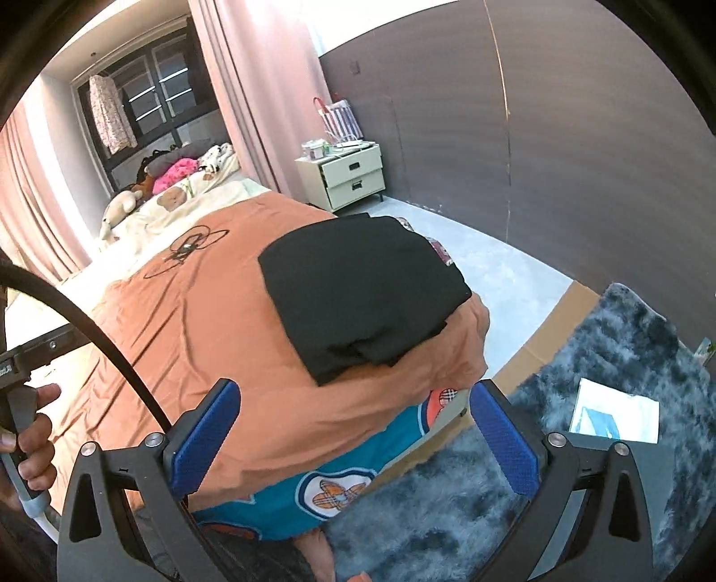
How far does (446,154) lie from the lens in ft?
4.497

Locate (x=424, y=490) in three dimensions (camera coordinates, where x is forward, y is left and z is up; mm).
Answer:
(556, -170, -466)

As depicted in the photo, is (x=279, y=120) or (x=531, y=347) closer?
(x=531, y=347)

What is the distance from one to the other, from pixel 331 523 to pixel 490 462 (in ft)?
1.401

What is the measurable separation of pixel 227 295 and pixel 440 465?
69.0 centimetres

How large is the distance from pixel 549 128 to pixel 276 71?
1716 millimetres

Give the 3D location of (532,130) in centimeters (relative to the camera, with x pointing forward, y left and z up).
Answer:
(89.5, -79.9, 76.8)

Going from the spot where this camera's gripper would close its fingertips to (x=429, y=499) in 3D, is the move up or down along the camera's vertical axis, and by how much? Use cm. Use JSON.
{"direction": "down", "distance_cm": 44.6}

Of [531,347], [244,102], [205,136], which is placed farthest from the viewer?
[205,136]

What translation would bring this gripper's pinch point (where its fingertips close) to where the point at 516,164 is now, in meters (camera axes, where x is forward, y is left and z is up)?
(0.949, -0.783, 0.697)

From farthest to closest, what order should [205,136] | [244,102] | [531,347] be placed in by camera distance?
[205,136] > [244,102] > [531,347]

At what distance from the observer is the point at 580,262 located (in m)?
1.035

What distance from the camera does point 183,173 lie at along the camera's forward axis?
1.607 m

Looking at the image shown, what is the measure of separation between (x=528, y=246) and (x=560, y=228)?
0.238m

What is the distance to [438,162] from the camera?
145.2 cm

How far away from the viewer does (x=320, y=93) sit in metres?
1.665

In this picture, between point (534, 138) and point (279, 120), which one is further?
point (279, 120)

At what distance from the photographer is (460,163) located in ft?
4.397

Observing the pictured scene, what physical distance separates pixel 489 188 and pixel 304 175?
121.9 cm

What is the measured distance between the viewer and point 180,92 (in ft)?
5.471

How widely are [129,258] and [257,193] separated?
811 mm

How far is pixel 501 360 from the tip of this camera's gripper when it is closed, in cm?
89.3

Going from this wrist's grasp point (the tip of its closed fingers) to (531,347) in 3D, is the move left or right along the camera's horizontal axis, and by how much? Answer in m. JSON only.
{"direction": "right", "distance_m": 0.635}

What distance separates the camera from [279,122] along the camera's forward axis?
159.3 centimetres

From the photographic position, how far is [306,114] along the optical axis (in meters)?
1.683

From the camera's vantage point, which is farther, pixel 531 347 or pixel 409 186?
pixel 409 186

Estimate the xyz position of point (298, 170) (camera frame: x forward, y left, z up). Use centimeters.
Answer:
(183.3, 40.9, 93.2)
